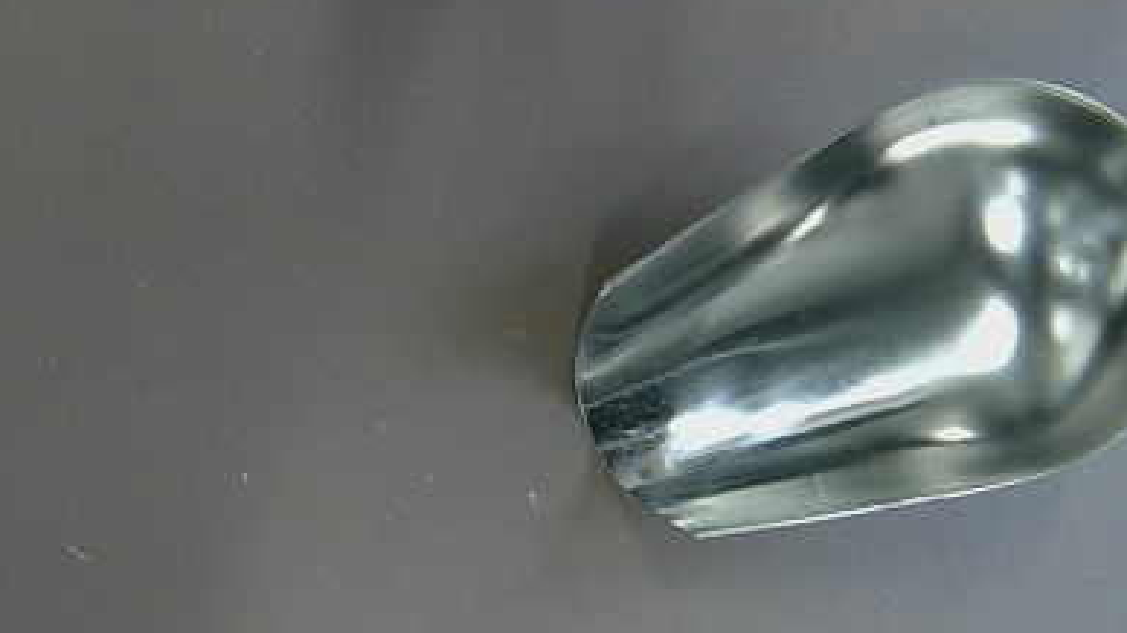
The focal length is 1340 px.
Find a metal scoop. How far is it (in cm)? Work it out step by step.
Location: (893, 306)
Edges: (946, 91), (1033, 474)
Size in pixels = sqrt((1033 - 946)**2 + (474 - 91)**2) = 393 px
True size ~ 9.7 cm
Depth = focal length * true size / size in pixels = 1340 * 9.7 / 393 = 33.1 cm
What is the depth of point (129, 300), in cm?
34.9
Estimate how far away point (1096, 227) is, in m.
0.331
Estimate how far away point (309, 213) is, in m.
0.352
